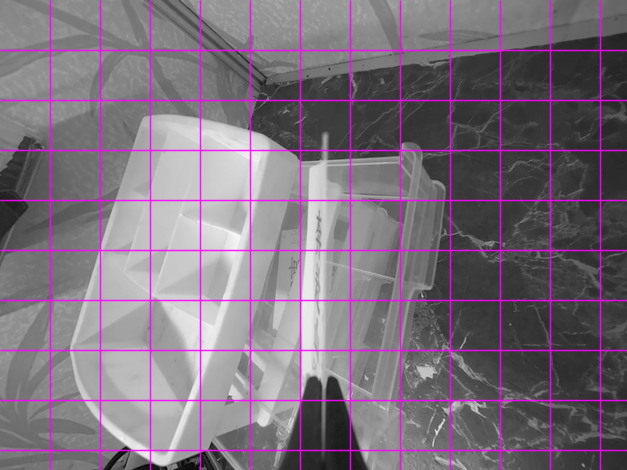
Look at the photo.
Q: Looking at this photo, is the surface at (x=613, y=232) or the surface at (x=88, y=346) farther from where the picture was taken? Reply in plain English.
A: The surface at (x=88, y=346) is the more distant one.
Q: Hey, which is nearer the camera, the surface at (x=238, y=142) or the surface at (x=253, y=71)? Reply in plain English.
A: Looks like the surface at (x=238, y=142).
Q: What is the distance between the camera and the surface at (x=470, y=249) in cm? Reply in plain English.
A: 29.5cm from the camera.
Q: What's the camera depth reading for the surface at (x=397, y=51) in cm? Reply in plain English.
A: The surface at (x=397, y=51) sits about 43.5cm away.
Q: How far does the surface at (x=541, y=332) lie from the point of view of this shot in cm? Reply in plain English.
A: Approximately 24.4cm.
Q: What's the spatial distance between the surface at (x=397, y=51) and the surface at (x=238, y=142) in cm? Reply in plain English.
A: Roughly 37.8cm.
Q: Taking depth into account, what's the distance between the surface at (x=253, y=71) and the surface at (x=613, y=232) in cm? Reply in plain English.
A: Roughly 70.9cm in a straight line.
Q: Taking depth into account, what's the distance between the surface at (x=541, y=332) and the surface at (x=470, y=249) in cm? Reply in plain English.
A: 9.5cm
